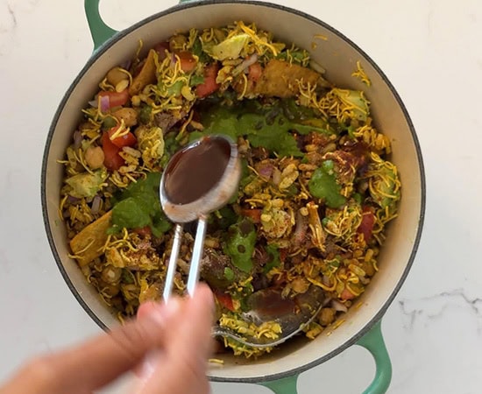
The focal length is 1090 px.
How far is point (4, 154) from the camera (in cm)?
71.6
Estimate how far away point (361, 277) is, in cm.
70.4
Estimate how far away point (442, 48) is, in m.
0.74
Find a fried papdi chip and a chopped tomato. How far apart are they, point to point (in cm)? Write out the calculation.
Fried papdi chip: pixel (91, 240), depth: about 68.2 cm
Chopped tomato: pixel (110, 153), depth: about 68.9 cm
Difference across the image: about 5.6 cm
Depth difference = 68.9 - 68.2 = 0.7 cm
Straight-line distance = sqrt(difference across the image^2 + depth difference^2) = sqrt(5.6^2 + 0.7^2) = 5.6 cm
